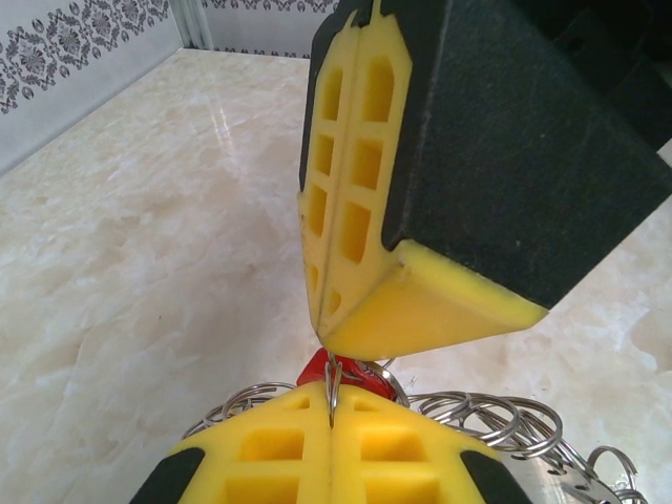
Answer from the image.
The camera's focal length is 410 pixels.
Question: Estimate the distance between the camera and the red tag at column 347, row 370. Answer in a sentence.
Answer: The distance between the lens and the red tag at column 347, row 370 is 0.099 m.

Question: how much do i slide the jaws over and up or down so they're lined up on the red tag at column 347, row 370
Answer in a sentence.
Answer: Aligning the claw with the red tag at column 347, row 370 in the gripper's own frame takes 0.003 m right and 0.004 m up.

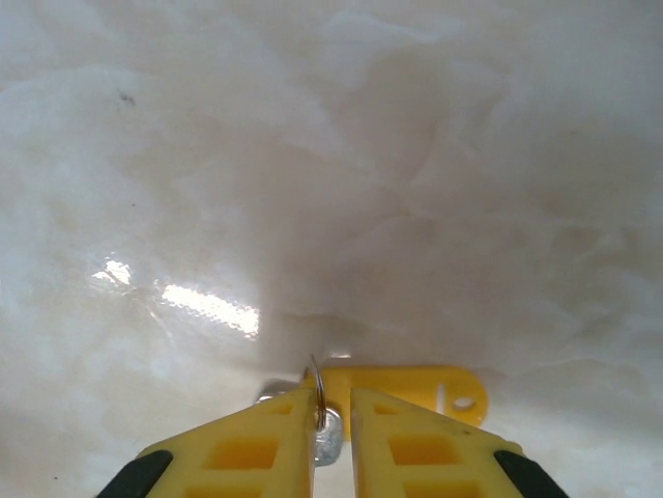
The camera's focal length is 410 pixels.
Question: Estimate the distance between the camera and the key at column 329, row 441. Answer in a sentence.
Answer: The distance between the lens and the key at column 329, row 441 is 0.108 m.

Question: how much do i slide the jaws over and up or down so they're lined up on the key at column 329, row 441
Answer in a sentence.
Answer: Aligning the claw with the key at column 329, row 441 in the gripper's own frame takes 0.001 m left and 0.019 m down.

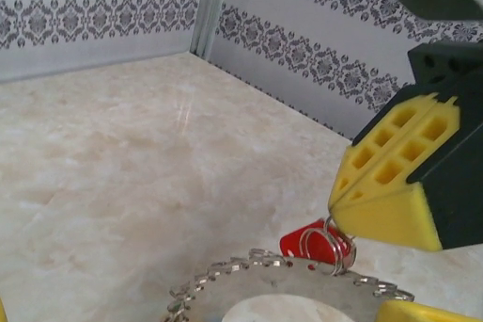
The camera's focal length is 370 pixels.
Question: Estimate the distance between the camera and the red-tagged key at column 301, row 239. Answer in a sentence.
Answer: The distance between the lens and the red-tagged key at column 301, row 239 is 0.186 m.

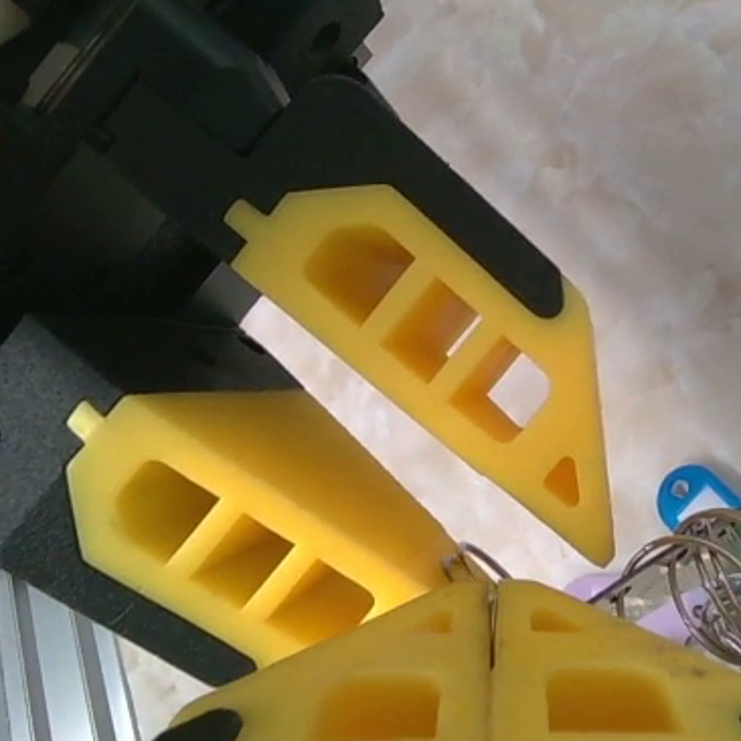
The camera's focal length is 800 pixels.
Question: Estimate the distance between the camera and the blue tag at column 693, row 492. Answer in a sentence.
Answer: The distance between the lens and the blue tag at column 693, row 492 is 0.250 m.

